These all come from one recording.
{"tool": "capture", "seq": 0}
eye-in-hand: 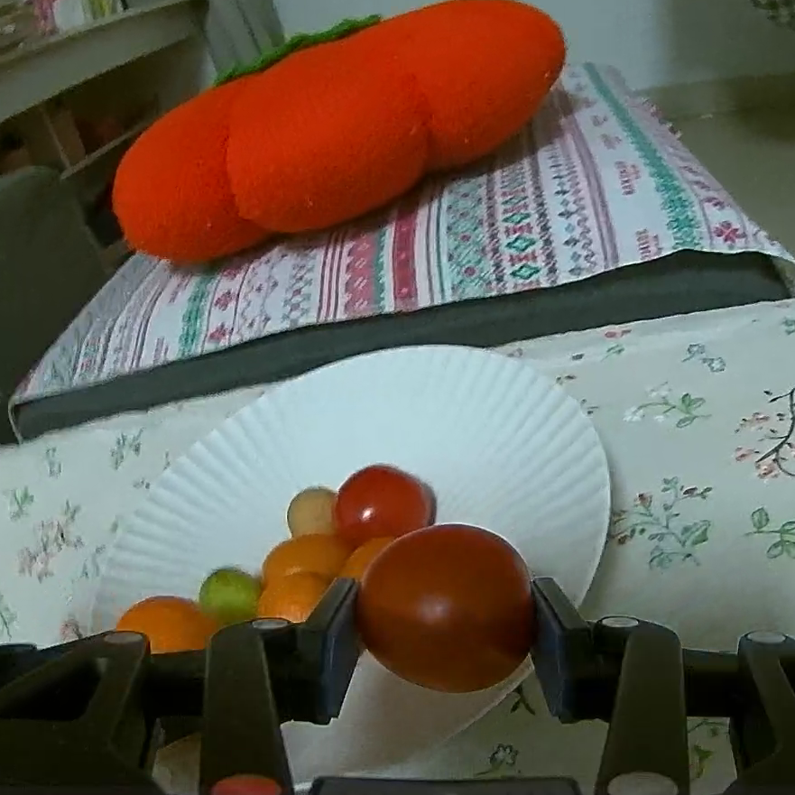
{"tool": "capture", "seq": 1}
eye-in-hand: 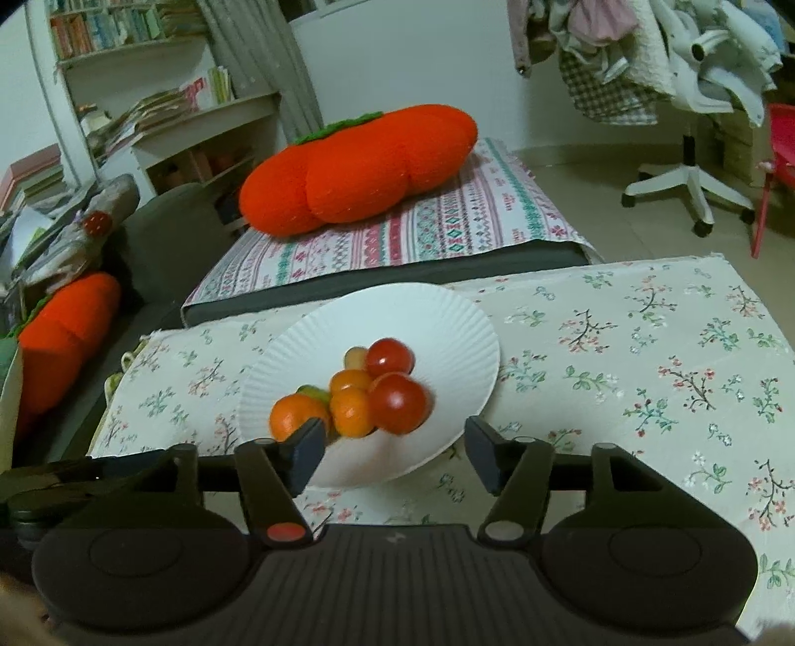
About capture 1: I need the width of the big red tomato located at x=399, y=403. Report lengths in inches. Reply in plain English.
Measured across, the big red tomato located at x=399, y=403 comes to 1.7 inches.

